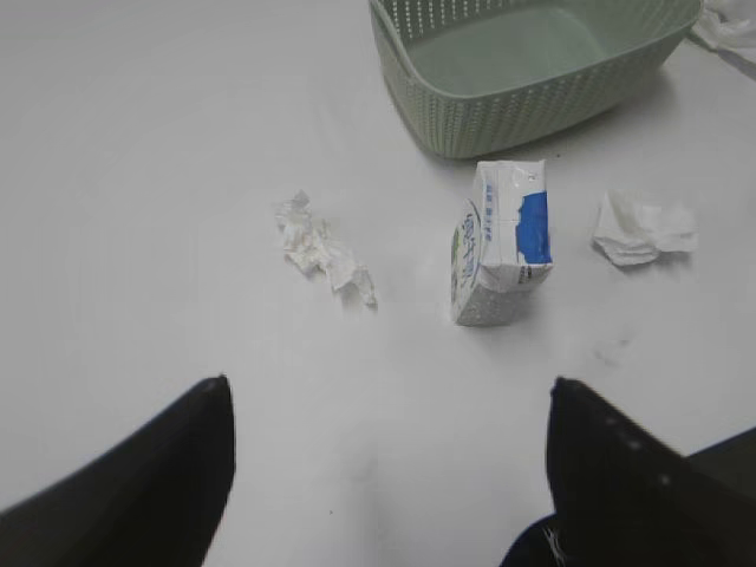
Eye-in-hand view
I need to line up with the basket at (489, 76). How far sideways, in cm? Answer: Right: 8.3 cm
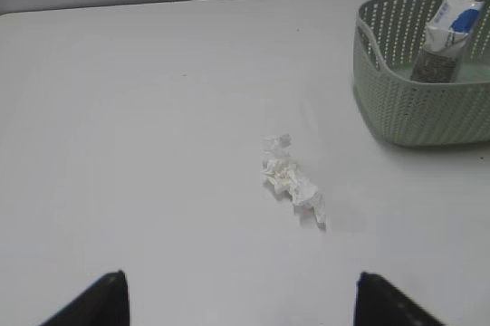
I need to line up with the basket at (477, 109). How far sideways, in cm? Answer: Right: 21.6 cm
